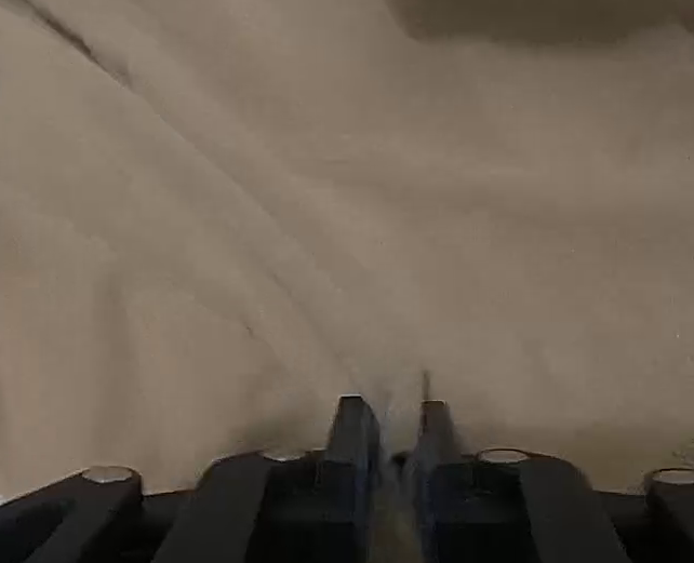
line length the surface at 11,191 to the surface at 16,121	2.3 centimeters.
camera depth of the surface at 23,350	20.2 centimeters.
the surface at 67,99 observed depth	22.1 centimeters.
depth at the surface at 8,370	20.1 centimeters.
